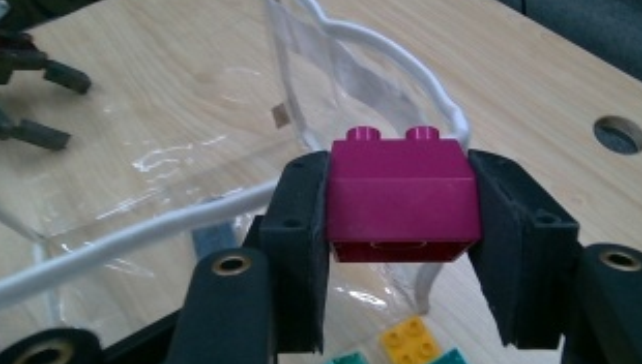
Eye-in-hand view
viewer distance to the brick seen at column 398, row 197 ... 93 mm.
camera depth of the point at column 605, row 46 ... 1366 mm.
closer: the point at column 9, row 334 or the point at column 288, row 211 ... The point at column 288, row 211.
